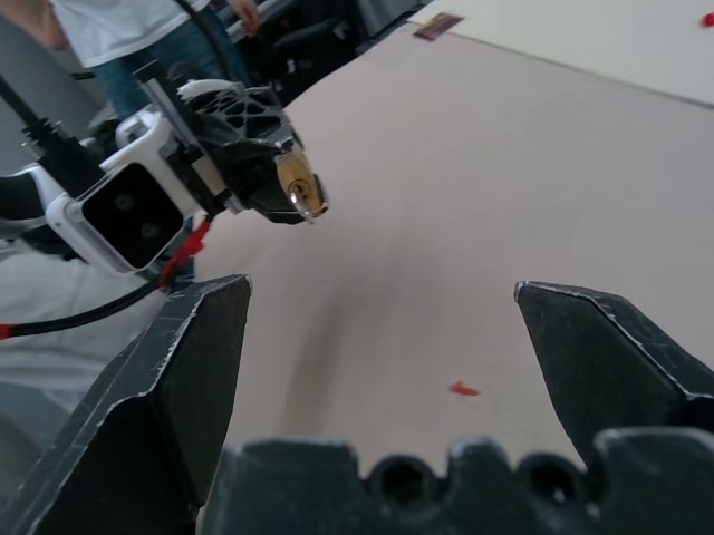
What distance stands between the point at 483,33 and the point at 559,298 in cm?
50.9

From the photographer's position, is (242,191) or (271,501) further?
(242,191)

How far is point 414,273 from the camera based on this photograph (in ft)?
0.960

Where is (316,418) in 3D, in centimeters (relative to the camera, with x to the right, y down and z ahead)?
(-1.9, 8.8, 25.1)

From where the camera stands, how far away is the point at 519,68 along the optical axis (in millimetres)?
411

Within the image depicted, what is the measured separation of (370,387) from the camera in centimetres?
24.8

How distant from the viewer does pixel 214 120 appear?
0.644 ft

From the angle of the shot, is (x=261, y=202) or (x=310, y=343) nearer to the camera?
(x=261, y=202)

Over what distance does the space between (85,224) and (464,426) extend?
0.188 metres

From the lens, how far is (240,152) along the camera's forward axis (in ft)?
0.641

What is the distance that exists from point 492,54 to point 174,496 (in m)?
0.502

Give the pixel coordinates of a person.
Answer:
[134,33]

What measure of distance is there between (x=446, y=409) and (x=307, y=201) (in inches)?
4.78

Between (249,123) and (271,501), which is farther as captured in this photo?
(249,123)

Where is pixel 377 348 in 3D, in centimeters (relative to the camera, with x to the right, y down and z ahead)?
(1.7, 5.0, 26.5)

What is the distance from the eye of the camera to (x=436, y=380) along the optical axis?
229mm

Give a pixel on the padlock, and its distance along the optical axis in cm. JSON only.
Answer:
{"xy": [298, 180], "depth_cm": 19.7}

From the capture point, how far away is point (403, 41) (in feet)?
2.027

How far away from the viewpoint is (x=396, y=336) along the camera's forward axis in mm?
264
